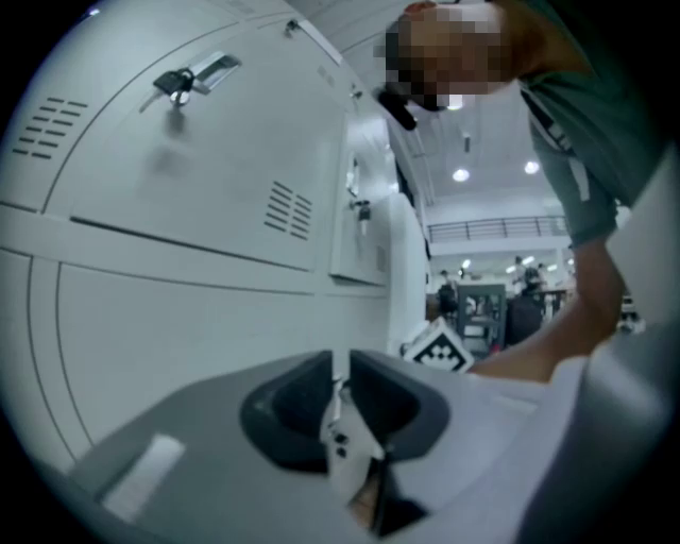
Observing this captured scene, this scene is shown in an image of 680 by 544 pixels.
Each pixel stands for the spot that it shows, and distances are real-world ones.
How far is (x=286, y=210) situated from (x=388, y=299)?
1.232ft

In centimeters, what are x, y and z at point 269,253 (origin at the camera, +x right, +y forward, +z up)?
(-8.0, 16.3, 2.0)

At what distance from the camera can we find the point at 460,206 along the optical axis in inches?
213.58

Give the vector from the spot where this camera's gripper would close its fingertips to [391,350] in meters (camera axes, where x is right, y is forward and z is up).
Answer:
(0.140, 0.342, -0.186)

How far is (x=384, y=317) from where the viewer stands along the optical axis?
1.408 feet

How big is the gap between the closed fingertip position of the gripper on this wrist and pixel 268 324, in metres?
0.101

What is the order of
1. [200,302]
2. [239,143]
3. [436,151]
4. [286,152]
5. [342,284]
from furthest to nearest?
1. [436,151]
2. [342,284]
3. [286,152]
4. [239,143]
5. [200,302]

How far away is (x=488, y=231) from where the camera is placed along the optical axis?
4.794 metres

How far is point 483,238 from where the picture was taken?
4.881 meters

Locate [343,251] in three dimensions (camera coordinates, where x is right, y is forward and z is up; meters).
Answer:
(0.001, 0.259, 0.034)

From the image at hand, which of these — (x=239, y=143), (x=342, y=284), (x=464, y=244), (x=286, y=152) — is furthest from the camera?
(x=464, y=244)

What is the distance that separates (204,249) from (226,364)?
107 millimetres

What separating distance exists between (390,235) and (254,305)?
453 millimetres

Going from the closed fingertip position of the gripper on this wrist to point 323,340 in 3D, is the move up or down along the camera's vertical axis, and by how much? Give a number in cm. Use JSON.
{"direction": "down", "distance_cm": 4.9}

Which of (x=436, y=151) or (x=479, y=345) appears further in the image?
(x=436, y=151)

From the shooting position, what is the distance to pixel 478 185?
483.3 cm

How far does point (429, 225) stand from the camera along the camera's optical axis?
6073 mm

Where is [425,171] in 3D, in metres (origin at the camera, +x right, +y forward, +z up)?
(2.767, 4.536, 3.405)

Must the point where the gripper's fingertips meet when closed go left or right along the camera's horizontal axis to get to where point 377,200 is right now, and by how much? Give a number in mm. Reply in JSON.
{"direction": "right", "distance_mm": 88}

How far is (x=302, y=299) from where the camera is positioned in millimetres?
200

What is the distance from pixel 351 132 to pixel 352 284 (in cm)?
37.2

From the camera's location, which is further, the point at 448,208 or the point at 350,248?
the point at 448,208

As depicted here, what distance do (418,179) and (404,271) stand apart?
5.914 metres

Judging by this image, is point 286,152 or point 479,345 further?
point 479,345

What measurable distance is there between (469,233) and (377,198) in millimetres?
6894

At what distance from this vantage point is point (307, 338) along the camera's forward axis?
203 mm

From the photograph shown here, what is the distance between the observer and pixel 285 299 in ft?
0.587
